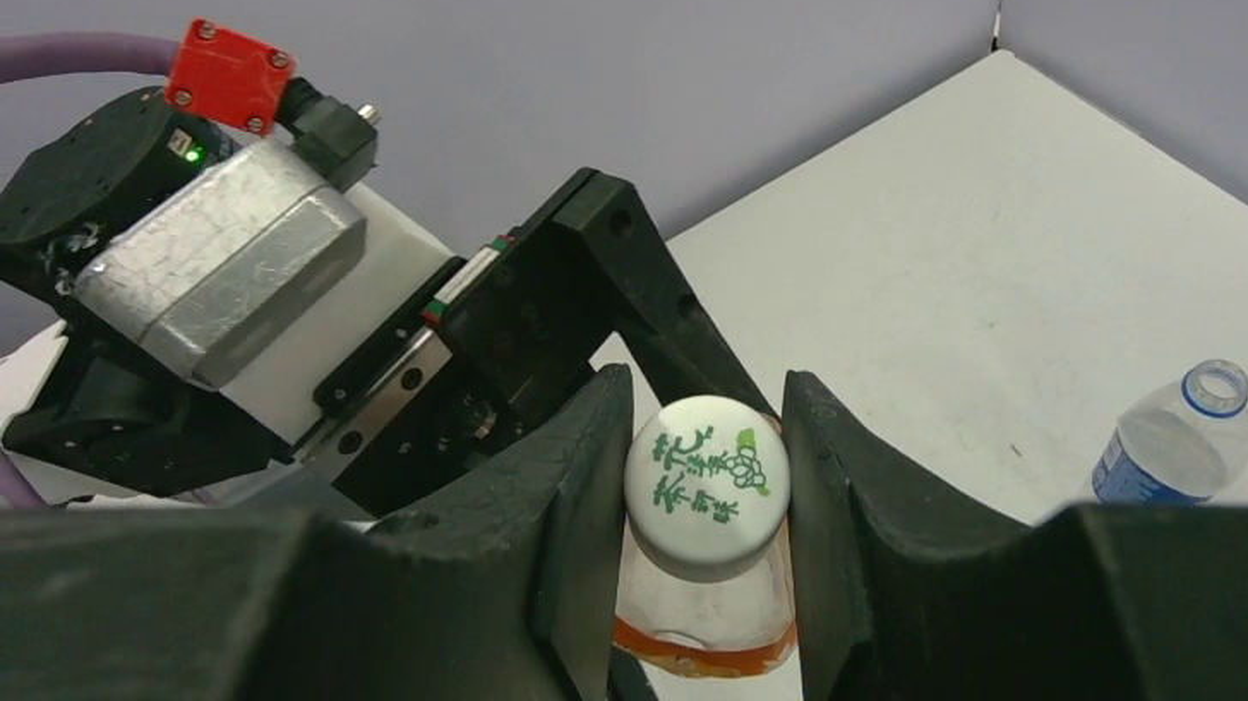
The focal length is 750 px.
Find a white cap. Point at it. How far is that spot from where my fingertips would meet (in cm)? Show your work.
Where the fingertips would meet: pixel (706, 380), depth: about 14.9 cm
White cap: pixel (708, 487), depth: about 12.0 cm
Forward = object depth - fingertip depth = 12.0 - 14.9 = -2.9 cm
Right of the fingertips: about 0.1 cm
Down from the fingertips: about 1.4 cm
Straight-line distance = sqrt(forward^2 + right^2 + down^2) = sqrt((-2.9)^2 + 0.1^2 + 1.4^2) = 3.2 cm
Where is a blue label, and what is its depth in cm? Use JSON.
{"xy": [1123, 485], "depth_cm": 48.0}
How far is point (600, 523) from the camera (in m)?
0.107
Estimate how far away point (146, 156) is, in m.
0.180
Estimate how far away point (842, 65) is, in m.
0.805
